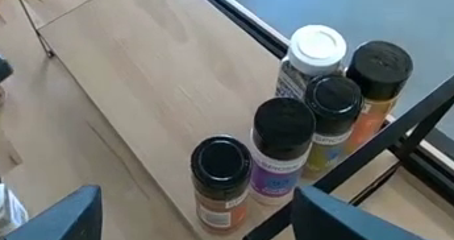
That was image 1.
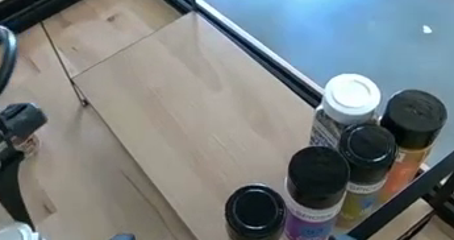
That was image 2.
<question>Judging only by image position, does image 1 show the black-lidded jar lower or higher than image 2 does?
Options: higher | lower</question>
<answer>higher</answer>
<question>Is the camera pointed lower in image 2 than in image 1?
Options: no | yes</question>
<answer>no</answer>
